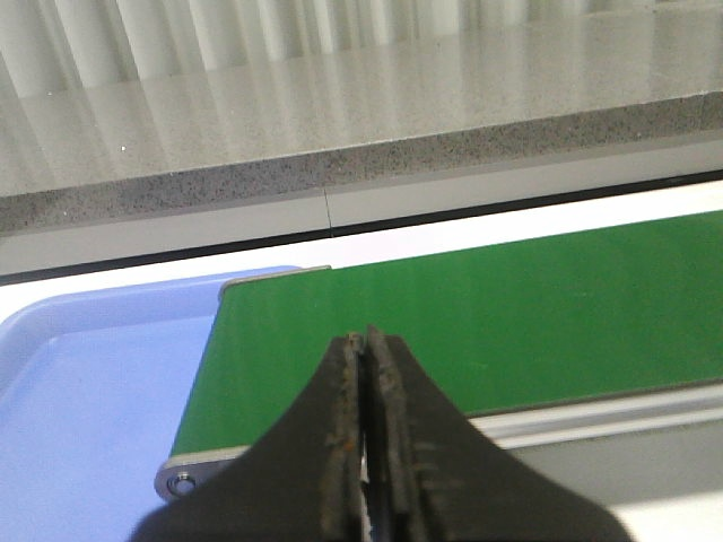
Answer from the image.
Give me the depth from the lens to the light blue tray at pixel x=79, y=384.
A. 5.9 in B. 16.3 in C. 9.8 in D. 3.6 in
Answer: B
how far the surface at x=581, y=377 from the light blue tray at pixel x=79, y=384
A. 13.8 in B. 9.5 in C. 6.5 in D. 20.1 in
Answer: A
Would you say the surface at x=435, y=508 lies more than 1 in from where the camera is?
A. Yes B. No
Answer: A
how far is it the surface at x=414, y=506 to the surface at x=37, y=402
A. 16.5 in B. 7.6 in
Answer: A
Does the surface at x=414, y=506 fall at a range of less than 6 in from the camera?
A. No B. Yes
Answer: B
